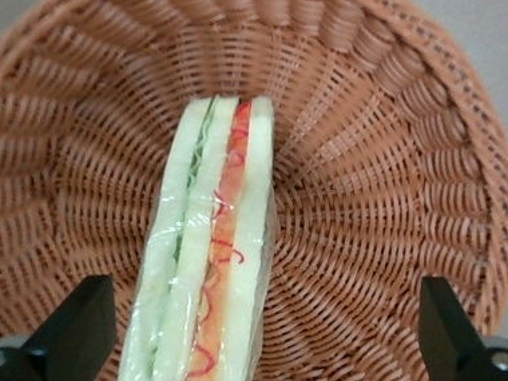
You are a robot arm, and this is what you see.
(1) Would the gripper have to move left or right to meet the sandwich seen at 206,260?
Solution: left
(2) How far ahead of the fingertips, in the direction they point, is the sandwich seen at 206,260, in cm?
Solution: 5.3
